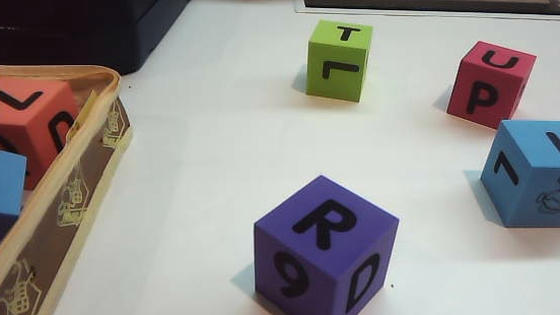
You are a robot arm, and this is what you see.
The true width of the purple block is 7.1cm.
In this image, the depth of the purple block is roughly 20.1cm.
